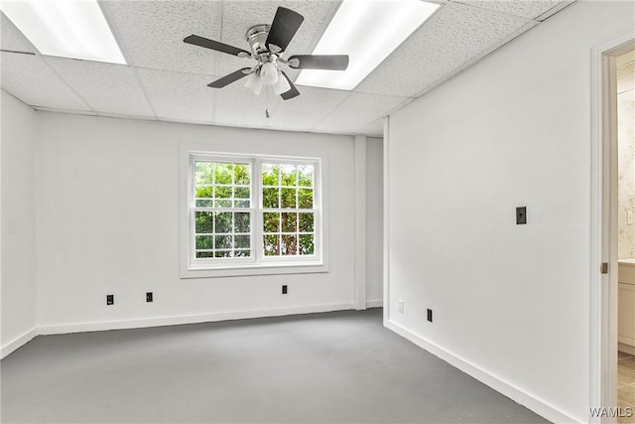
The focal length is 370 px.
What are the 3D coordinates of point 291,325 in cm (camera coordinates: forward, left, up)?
(416, 30, -127)

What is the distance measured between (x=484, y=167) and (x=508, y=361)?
4.44 feet

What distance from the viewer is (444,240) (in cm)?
316

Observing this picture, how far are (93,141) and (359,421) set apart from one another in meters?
3.82

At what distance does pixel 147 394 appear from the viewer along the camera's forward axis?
2.52 metres

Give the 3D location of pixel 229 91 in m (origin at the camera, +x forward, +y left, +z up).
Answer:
(3.29, 0.78, 1.07)

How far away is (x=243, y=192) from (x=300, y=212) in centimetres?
79

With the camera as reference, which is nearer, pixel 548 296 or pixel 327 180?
pixel 548 296

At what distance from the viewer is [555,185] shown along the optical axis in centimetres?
215

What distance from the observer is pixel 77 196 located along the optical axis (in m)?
3.97

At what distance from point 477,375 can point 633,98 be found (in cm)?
301

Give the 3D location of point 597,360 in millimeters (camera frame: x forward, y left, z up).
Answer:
(1920, -1455, -773)

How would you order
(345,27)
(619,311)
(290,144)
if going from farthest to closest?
(290,144)
(619,311)
(345,27)

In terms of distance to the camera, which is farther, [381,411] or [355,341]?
[355,341]

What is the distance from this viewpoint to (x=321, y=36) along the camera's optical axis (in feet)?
7.67

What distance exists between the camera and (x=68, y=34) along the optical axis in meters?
2.34

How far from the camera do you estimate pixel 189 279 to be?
170 inches

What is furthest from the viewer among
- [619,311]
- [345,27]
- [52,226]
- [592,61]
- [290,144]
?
[290,144]

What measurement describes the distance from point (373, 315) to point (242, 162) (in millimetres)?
2528

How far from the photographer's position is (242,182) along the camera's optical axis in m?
4.70

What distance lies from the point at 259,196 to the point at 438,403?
3.14 metres

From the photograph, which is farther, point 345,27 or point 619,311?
point 619,311

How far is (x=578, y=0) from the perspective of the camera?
6.52 feet
